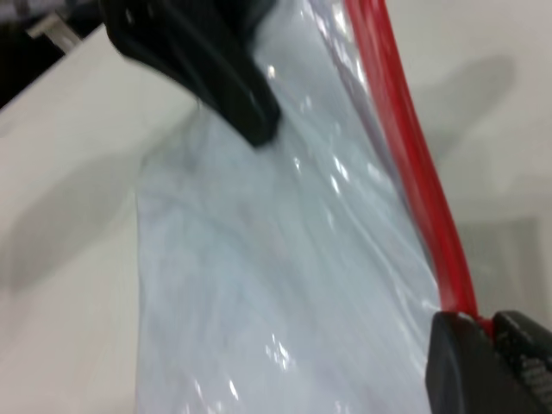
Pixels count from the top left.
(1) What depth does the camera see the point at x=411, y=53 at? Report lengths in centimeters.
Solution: ~31 cm.
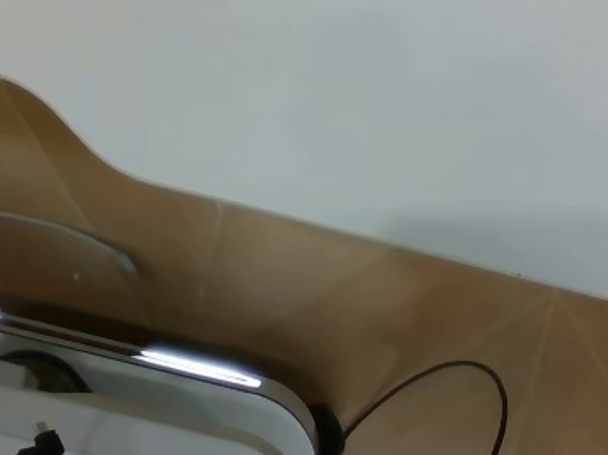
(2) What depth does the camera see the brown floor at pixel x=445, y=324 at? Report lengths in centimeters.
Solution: ~120 cm.
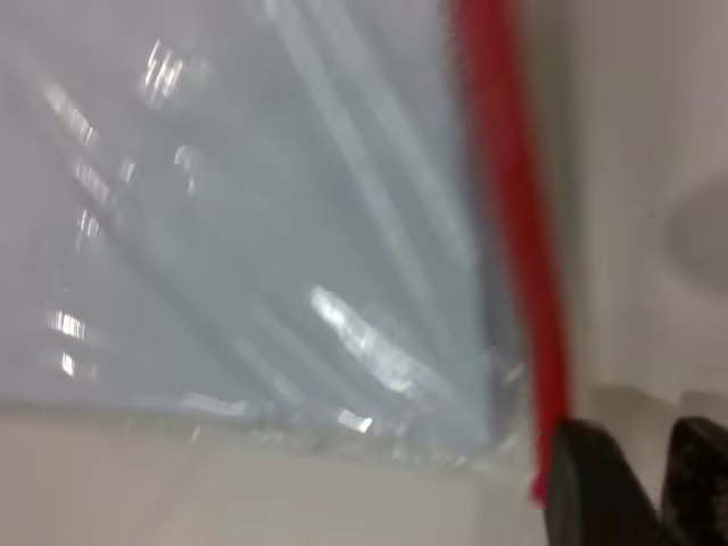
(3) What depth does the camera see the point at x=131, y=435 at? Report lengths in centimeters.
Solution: ~20 cm.
